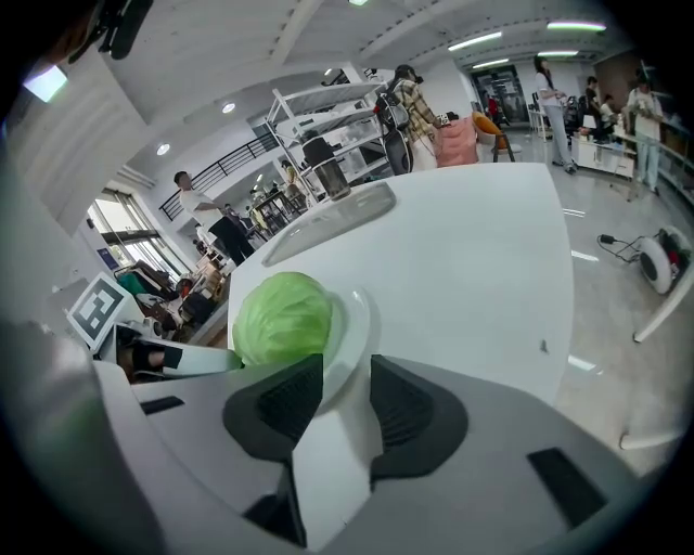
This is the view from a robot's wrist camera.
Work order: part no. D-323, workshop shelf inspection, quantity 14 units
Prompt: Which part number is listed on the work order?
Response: The part number listed is D-323.

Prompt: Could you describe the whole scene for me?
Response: A wide fisheye view looks past a grey gripper with black fingers onto a white table with a round green vegetable, a pale dish and a dark-topped container. Behind it is a bright, busy indoor space with white metal shelving, a black railing and a shiny floor. Several people are standing around in the background.

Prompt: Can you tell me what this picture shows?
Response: A gripper with black fingers reaches over a white table that holds a green cabbage, a white plate and a few other items, with people in a large room behind.

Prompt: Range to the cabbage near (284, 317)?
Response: approximately 11.1 centimeters

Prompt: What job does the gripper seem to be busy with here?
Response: Handling items on a table

